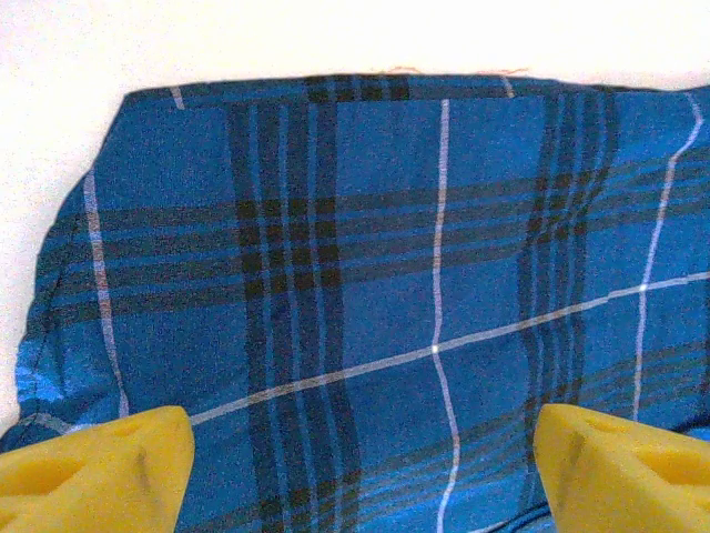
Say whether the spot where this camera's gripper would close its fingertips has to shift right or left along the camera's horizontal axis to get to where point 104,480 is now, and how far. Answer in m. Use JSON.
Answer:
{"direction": "left", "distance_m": 0.039}

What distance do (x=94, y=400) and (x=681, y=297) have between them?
0.28 meters

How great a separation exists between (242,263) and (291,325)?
3.0 cm

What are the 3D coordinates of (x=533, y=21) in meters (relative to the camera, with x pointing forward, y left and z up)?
(0.184, -0.076, 0.104)

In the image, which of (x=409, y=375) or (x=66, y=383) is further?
(x=409, y=375)

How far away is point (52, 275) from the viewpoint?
12.9 centimetres

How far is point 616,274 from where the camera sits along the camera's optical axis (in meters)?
0.21

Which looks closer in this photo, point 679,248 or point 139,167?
point 139,167

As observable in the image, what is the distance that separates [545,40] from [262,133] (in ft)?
0.43

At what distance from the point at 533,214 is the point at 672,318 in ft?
0.38

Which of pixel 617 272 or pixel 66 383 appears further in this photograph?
pixel 617 272

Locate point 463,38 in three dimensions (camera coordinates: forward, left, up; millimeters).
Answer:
(175, -44, 92)

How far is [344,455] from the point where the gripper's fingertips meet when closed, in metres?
0.09

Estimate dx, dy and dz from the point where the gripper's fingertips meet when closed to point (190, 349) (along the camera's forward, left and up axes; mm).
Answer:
(54, 58, 7)

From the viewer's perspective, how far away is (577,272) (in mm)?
204

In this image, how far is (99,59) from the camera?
13.7cm

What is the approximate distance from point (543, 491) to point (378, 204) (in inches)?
6.44

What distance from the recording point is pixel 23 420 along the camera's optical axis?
14.3 cm

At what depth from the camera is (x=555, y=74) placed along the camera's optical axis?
19.2 cm

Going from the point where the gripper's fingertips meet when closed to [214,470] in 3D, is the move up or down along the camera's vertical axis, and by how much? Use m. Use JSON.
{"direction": "down", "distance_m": 0.037}

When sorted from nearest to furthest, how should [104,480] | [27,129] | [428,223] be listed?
[104,480] → [27,129] → [428,223]

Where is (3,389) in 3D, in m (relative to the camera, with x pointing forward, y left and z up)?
(0.143, 0.117, -0.041)

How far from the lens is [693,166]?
0.21 metres

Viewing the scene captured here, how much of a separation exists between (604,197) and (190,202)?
0.585 feet

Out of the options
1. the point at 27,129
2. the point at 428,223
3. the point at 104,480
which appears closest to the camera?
the point at 104,480

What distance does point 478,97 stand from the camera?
6.87 inches

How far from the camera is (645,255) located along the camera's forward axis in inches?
8.62
